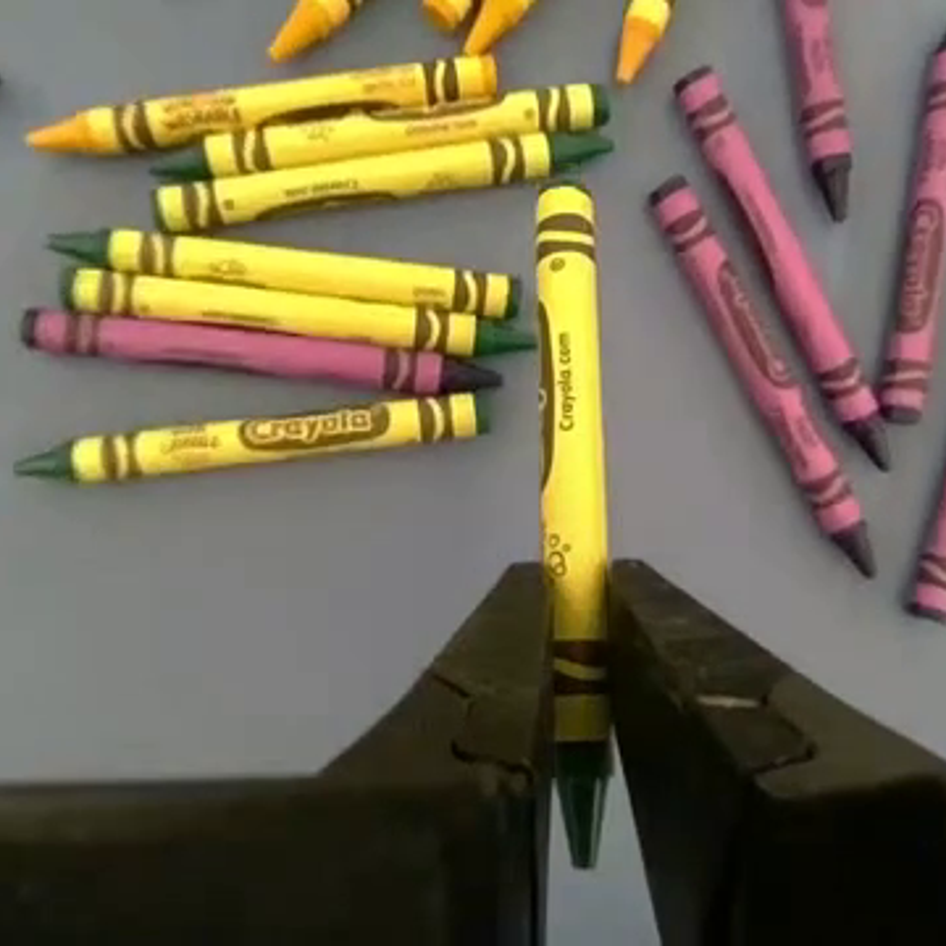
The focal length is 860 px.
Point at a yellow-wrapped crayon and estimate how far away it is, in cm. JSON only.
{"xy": [563, 106], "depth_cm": 17.2}
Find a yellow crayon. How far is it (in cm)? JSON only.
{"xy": [156, 122], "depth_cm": 16.4}
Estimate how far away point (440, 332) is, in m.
0.170
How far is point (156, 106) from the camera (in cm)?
16.4
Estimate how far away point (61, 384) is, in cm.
16.8
